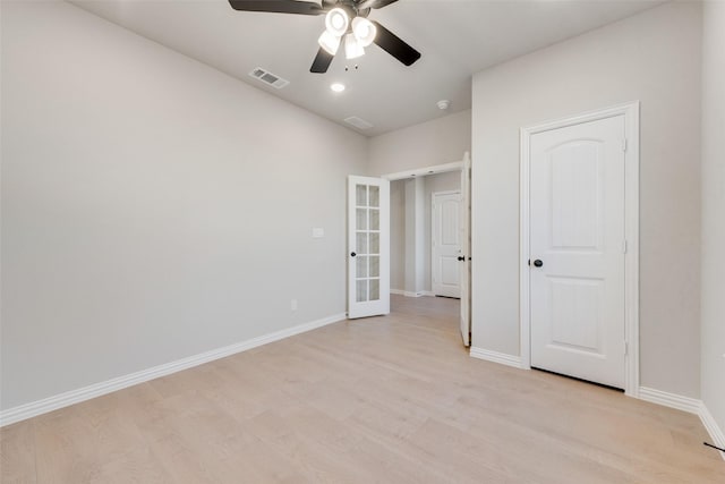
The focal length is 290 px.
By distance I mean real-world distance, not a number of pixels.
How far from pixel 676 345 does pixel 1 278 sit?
14.6 feet

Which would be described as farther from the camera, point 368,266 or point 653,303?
point 368,266

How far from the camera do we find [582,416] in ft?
6.23

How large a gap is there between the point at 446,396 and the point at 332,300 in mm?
2234

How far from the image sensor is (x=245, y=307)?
10.3ft

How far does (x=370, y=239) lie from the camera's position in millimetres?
4551

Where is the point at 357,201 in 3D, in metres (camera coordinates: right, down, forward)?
(-0.08, -0.62, 4.42)

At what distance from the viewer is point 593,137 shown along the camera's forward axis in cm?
230

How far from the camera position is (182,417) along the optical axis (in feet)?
6.30

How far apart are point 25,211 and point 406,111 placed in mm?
3668

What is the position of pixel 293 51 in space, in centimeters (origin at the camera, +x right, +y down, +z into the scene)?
(-61, -168, 259)

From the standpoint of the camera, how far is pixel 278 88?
326 centimetres

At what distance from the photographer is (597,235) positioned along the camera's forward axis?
2.30 metres

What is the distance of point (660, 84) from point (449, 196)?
13.2 ft

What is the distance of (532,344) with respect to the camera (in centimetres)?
257

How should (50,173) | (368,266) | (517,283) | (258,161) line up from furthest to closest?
(368,266) → (258,161) → (517,283) → (50,173)

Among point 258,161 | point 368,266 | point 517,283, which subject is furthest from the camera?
point 368,266

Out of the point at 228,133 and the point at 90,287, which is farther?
the point at 228,133

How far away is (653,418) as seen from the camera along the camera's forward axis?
1877mm

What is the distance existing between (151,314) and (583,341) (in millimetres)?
3568

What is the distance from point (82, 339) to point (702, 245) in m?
4.32

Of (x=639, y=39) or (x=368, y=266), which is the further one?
(x=368, y=266)

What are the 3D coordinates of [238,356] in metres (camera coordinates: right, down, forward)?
(-1.24, 1.14, 2.93)
